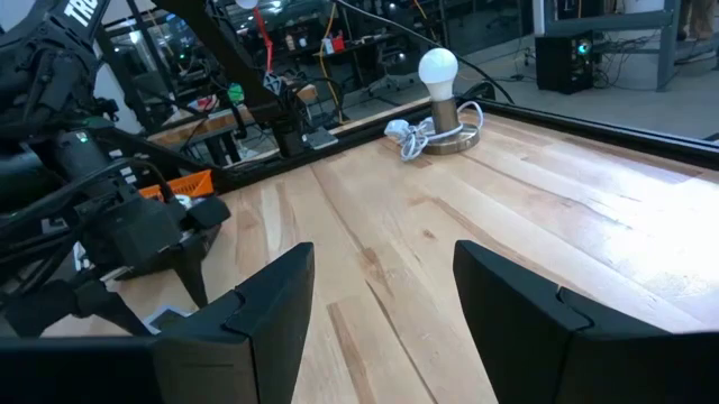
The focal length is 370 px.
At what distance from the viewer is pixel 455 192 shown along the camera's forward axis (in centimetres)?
46.4

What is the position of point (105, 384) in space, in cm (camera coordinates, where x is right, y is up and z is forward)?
(-2.5, -1.8, 3.6)

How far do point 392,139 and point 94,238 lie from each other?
522 mm

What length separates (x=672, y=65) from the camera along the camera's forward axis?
106.81 inches

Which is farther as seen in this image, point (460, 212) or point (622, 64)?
point (622, 64)

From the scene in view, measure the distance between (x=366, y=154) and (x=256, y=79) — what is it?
22.8 cm

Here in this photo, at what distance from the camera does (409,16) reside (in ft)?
13.378

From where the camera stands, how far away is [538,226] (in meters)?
0.359

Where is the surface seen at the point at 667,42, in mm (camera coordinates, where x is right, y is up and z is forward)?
(2270, 1148, 2657)

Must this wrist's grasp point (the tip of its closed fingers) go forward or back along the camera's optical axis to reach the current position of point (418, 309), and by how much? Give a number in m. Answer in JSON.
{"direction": "forward", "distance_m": 0.195}

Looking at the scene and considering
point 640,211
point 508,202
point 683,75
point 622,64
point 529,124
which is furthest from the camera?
point 622,64

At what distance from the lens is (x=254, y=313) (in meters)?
0.066

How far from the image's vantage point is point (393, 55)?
13.497 ft

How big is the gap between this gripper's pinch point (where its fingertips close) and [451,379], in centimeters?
17.3

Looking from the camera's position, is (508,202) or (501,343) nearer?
(501,343)

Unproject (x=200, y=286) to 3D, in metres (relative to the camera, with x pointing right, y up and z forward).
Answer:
(-0.158, -0.088, 0.369)

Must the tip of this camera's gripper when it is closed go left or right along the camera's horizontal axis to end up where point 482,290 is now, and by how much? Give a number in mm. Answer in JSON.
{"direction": "right", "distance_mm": 19}

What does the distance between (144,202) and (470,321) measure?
30.0 centimetres

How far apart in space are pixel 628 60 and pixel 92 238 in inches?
159.15

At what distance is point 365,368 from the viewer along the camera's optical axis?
0.871 ft

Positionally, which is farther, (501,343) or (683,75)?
(683,75)

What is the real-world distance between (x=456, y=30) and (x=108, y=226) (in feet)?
16.162

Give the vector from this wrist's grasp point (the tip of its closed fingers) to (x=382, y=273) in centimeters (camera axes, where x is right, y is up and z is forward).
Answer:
(1.4, -5.4, 24.9)

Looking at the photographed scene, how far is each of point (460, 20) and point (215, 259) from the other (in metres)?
4.808

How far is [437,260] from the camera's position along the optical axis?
13.88 inches

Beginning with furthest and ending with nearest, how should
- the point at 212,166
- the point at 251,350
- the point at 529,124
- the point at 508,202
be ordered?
1. the point at 212,166
2. the point at 529,124
3. the point at 508,202
4. the point at 251,350

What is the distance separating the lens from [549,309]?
6.5 centimetres
